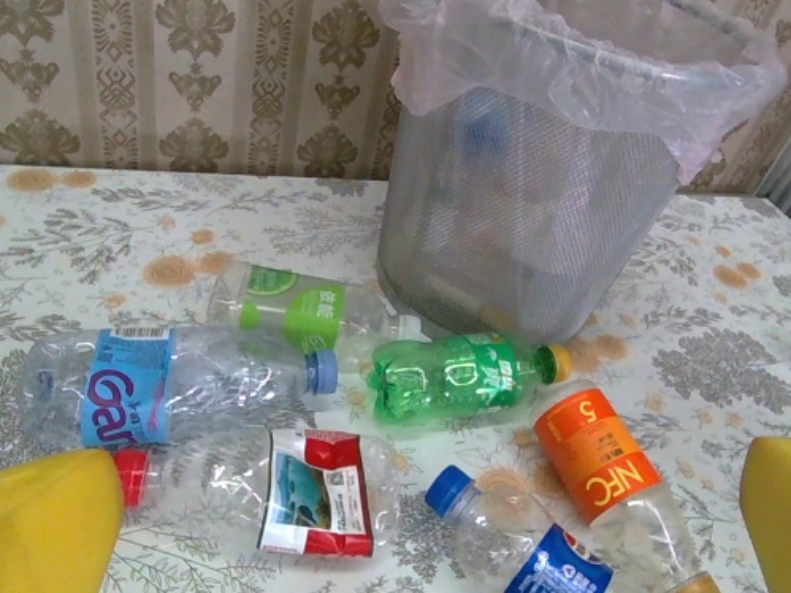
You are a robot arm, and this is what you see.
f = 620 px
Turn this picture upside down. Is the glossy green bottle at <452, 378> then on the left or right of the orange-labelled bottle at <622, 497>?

right

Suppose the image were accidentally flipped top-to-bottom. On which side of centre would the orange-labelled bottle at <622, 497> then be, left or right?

right

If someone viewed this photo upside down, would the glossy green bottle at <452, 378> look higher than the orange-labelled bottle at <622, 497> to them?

no

